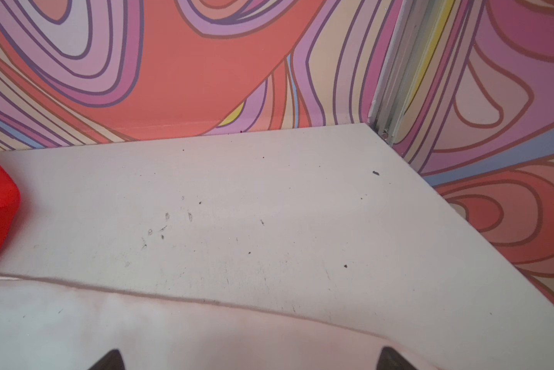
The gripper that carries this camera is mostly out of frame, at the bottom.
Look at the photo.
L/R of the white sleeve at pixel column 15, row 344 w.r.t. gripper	Left
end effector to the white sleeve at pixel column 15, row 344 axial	54 mm
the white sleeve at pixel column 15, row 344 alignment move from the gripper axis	Left by 160 mm and down by 61 mm
